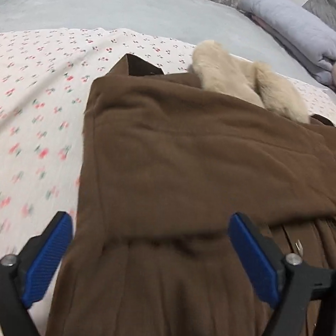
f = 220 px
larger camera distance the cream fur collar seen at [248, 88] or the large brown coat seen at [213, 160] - The cream fur collar
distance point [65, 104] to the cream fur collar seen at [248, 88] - 29.2 cm
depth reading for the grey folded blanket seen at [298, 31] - 72.3 cm
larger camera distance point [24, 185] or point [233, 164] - Point [233, 164]
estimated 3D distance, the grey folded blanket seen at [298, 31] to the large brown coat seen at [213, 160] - 94.5 cm
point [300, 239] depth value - 23.3 cm
